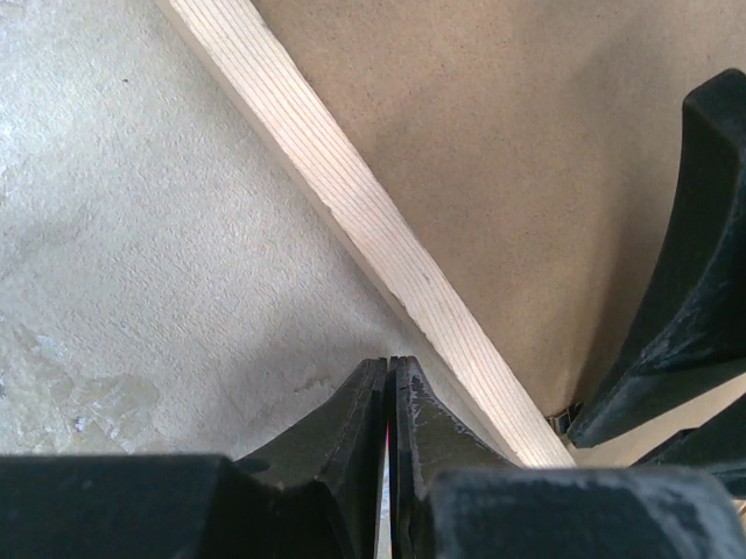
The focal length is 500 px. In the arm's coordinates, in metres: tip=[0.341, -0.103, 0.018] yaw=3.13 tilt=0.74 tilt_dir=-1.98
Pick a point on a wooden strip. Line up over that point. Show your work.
Wooden strip: at (229, 37)
Spot straight below the gripper: (383, 361)
Gap right in the image ≈ -0.041 m
Gap up in the image ≈ 0.084 m
Image right, in the arm's axes = (cos(yaw), sin(yaw)) = (cos(3.13), sin(3.13)) = (-1.000, 0.012)
Image up, in the arm's axes = (-sin(yaw), cos(yaw)) = (-0.012, -1.000)
Move = gap right × image right + gap up × image up = -0.041 × (-1.000, 0.012) + 0.084 × (-0.012, -1.000) = (0.040, -0.084) m
Target = tip + move = (0.341, -0.103) + (0.040, -0.084) = (0.381, -0.187) m
Length of the move = √(0.040² + (-0.084)²) = 0.093 m
Lined up before the move (within 0.02 m)? 0.093 ≥ 0.02, so no
